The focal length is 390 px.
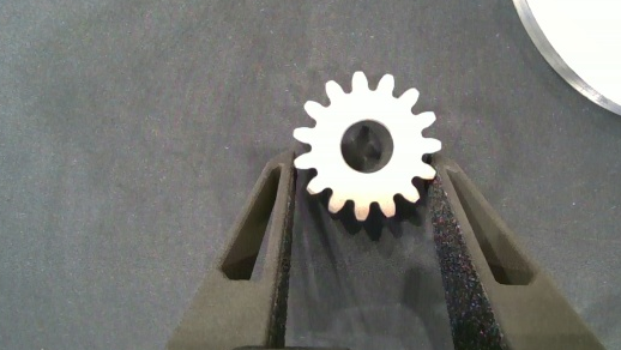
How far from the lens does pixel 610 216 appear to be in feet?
0.453

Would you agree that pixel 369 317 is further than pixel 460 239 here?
Yes

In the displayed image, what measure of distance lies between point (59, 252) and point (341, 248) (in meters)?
0.099

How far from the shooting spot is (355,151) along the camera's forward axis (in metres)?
0.133

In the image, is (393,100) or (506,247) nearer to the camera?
(506,247)

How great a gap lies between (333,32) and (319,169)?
2.05 inches

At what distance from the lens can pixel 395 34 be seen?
134 millimetres

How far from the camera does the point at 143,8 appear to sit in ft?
0.440

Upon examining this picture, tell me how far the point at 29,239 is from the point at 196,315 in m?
0.104

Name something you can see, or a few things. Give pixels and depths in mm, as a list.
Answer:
- disc (615, 44): 127 mm
- gear (365, 145): 133 mm

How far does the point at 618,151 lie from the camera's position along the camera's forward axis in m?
0.137

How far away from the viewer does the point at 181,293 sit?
5.51 inches

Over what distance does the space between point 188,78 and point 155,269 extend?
0.223 ft

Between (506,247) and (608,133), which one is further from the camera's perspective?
(608,133)

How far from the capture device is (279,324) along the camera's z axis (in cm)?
7.7

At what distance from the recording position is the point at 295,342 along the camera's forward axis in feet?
0.463

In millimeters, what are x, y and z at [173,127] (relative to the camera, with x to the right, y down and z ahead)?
(-47, -16, 137)

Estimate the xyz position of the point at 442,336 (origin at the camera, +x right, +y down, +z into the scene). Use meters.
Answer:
(0.049, 0.060, 0.141)
